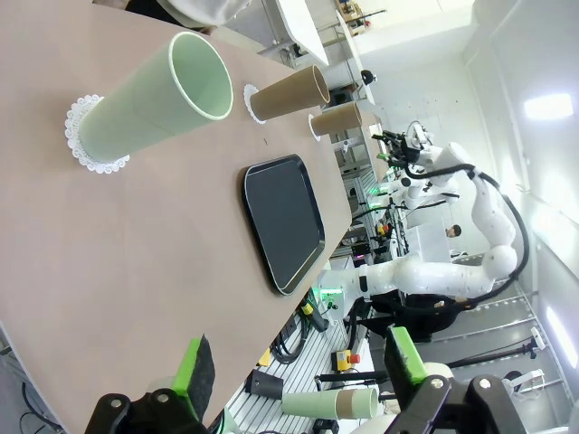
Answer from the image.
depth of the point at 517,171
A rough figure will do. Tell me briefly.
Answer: From the viewpoint of this photo, the point at 517,171 is 342 cm away.
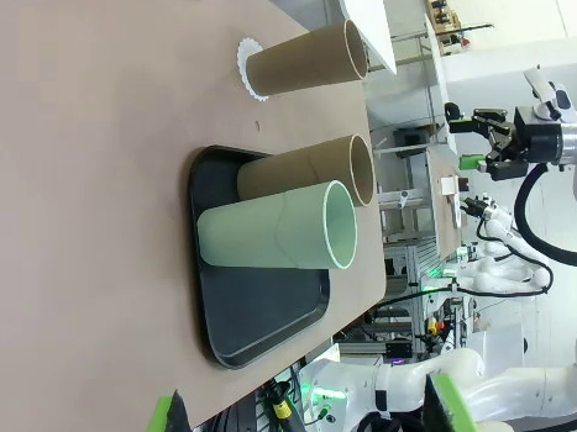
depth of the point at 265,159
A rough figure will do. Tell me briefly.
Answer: From the viewpoint of this photo, the point at 265,159 is 55 cm away.
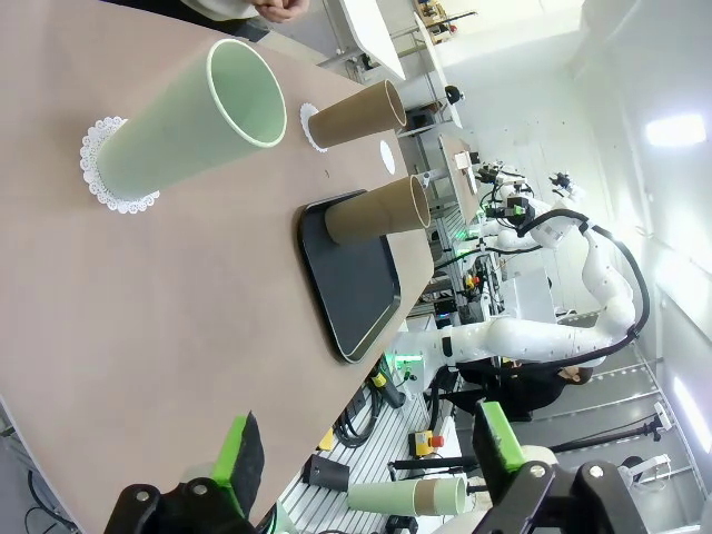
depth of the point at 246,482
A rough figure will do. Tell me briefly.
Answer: From the viewpoint of this photo, the point at 246,482 is 11 cm away.
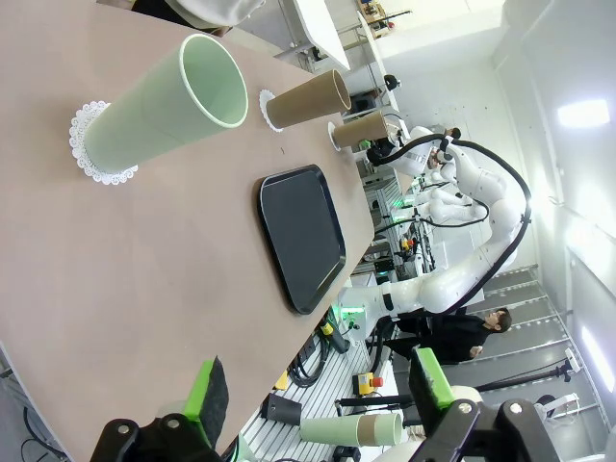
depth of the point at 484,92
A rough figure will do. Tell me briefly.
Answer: From the viewpoint of this photo, the point at 484,92 is 463 cm away.
